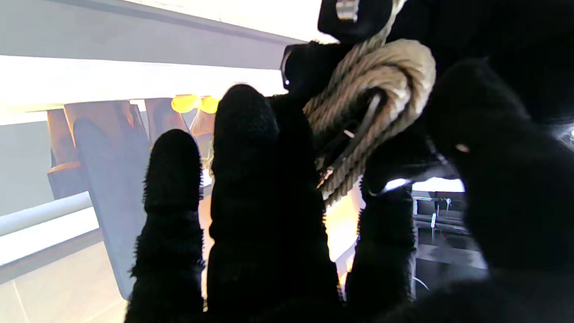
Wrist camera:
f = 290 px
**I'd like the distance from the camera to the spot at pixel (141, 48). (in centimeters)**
40.6 centimeters

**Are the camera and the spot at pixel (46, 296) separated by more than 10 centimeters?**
yes

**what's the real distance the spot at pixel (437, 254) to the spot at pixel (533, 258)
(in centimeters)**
487.1 centimeters

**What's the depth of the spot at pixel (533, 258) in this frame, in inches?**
2.0 inches

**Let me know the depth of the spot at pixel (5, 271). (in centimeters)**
27.3 centimeters

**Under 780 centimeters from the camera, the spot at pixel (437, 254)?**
yes

